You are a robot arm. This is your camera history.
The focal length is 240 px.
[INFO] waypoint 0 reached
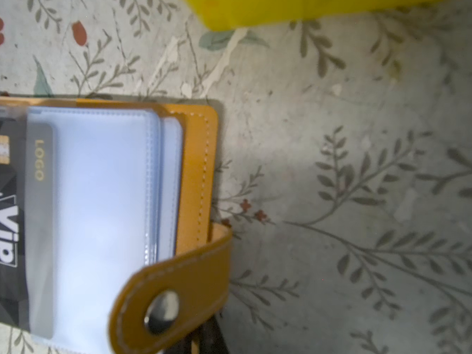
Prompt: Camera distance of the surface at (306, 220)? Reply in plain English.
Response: It's about 8.9 cm away.

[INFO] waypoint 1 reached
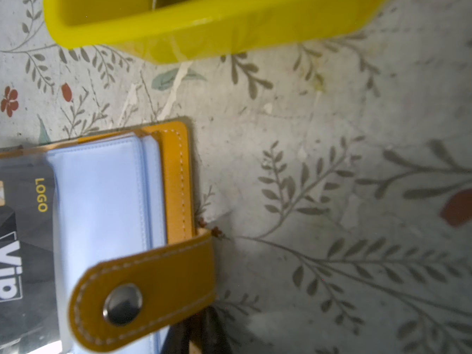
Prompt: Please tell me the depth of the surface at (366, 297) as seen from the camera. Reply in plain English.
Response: The depth is 8.1 cm.

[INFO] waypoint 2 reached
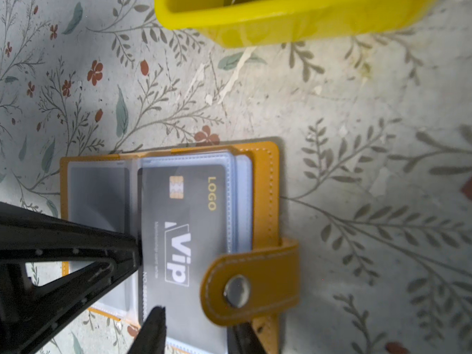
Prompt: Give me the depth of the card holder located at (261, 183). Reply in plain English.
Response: It's about 11.1 cm away.

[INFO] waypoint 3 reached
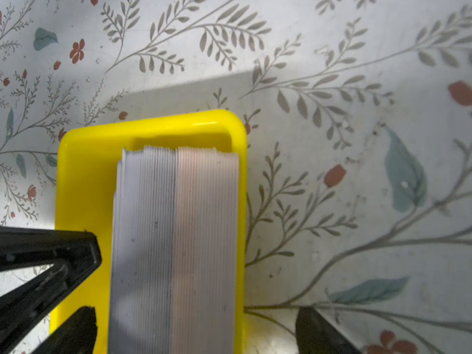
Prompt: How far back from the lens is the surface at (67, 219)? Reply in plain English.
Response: Around 10.7 cm.

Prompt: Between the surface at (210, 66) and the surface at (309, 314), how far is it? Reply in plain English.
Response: 12.1 cm

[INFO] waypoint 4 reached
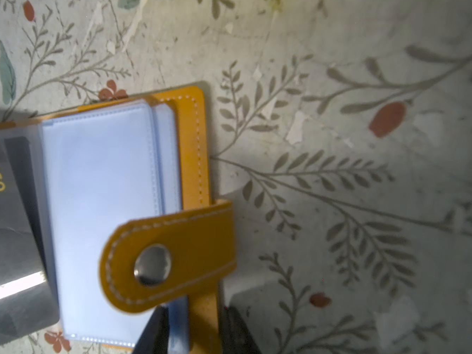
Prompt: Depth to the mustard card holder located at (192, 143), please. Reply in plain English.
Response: Its depth is about 8.7 cm.

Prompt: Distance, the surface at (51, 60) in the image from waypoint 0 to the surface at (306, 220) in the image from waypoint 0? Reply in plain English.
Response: 12.1 cm or so.

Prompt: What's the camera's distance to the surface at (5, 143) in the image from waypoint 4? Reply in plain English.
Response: About 9.6 cm.

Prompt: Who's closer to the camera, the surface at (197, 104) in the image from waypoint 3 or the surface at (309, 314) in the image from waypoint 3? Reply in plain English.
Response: The surface at (309, 314) in the image from waypoint 3 is nearer.

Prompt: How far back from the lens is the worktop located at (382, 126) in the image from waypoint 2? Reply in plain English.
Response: The depth is 9.8 cm.

